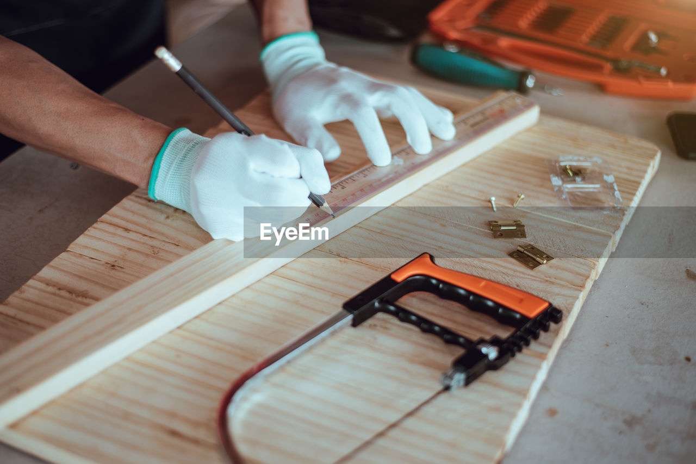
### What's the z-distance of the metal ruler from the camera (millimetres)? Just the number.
744

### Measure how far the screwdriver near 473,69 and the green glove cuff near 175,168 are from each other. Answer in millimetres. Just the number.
372

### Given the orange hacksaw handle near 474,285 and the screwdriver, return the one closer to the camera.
orange hacksaw handle

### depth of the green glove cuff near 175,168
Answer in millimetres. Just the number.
683

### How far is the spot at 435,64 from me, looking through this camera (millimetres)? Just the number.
923

